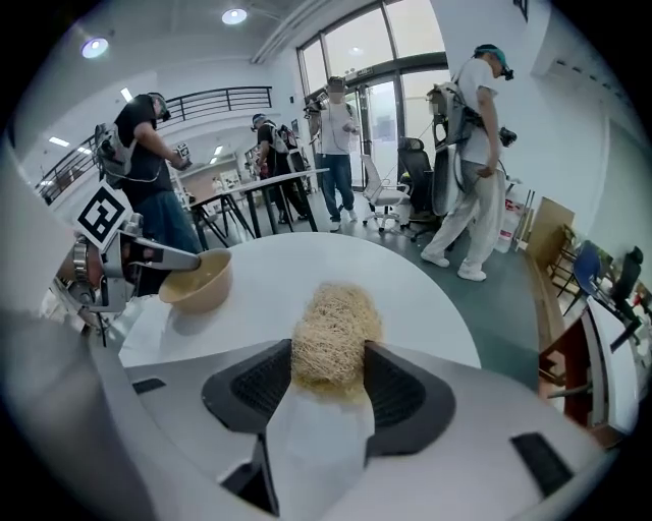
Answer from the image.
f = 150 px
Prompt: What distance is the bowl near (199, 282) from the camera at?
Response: Approx. 0.21 m.

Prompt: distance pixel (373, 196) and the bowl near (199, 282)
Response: Approx. 1.70 m.

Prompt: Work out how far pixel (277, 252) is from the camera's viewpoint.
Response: Approx. 0.30 m.

